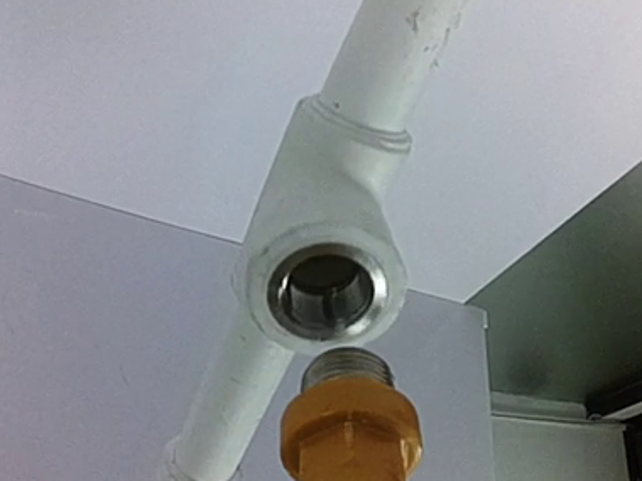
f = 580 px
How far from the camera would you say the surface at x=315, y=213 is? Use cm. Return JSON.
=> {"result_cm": 14.3}
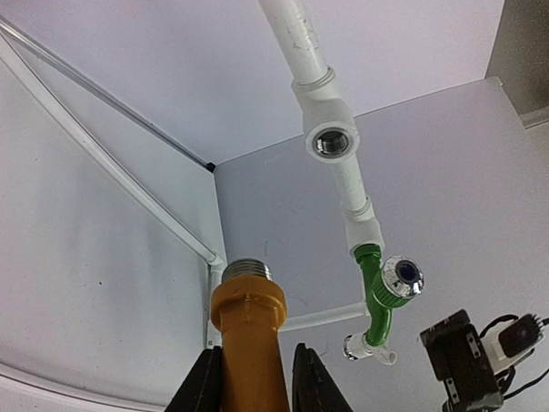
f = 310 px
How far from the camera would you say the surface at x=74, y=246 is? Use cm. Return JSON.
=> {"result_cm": 38.4}
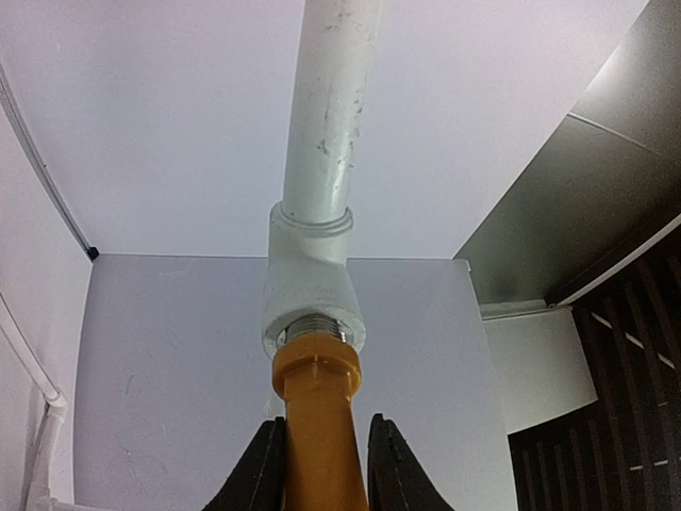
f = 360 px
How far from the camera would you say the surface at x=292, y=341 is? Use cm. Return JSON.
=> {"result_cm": 10.8}
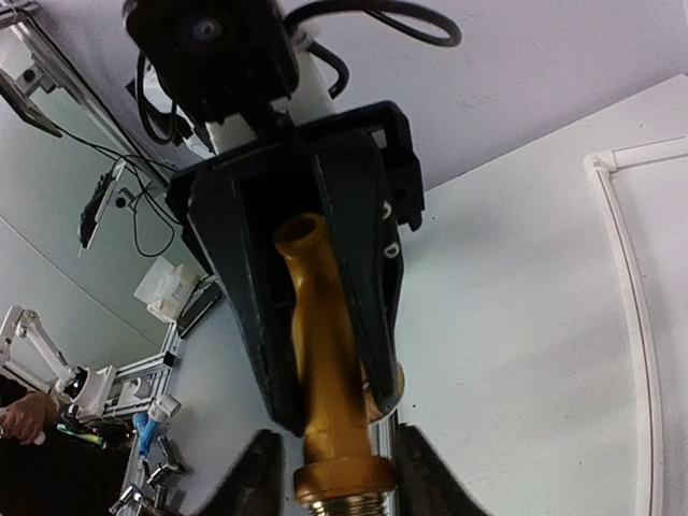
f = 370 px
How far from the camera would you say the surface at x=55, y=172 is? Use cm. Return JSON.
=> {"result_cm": 109.3}
